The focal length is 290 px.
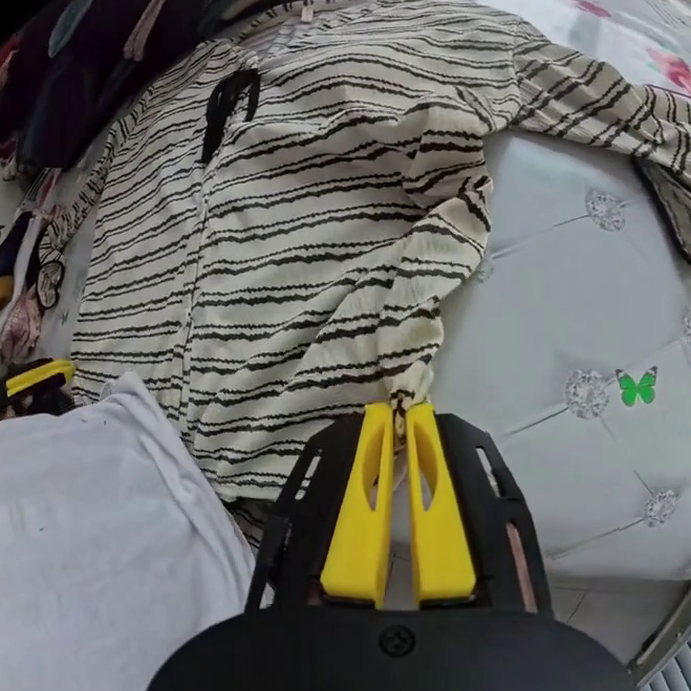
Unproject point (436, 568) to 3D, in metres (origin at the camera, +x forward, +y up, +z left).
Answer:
(0.050, -0.048, -0.019)

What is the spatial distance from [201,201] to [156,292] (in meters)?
0.099

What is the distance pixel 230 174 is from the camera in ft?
0.820

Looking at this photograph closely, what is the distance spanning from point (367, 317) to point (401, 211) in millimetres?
82

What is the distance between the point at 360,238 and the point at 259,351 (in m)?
0.107

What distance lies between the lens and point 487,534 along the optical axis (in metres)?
0.055

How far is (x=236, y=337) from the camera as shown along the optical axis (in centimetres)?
22.5

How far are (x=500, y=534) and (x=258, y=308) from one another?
0.210 m

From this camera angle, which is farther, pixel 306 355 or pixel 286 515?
pixel 306 355

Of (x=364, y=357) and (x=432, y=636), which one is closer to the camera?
(x=432, y=636)

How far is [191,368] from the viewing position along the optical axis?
0.786 feet

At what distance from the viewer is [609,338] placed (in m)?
0.137

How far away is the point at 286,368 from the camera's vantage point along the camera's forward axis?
8.13 inches

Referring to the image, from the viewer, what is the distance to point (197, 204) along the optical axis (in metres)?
0.262

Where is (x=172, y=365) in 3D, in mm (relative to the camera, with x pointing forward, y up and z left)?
(252, -12, 162)

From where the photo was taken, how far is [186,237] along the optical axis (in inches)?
10.35

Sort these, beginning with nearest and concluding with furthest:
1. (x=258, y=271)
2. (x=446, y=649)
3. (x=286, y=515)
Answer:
(x=446, y=649) → (x=286, y=515) → (x=258, y=271)

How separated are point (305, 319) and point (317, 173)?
121 millimetres

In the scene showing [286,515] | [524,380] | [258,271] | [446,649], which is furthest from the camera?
[258,271]

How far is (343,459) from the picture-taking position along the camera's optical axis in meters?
0.086

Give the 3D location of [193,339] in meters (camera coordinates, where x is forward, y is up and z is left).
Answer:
(0.241, 0.010, 0.132)

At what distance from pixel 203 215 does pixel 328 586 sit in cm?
30.1

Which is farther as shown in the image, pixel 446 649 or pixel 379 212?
pixel 379 212
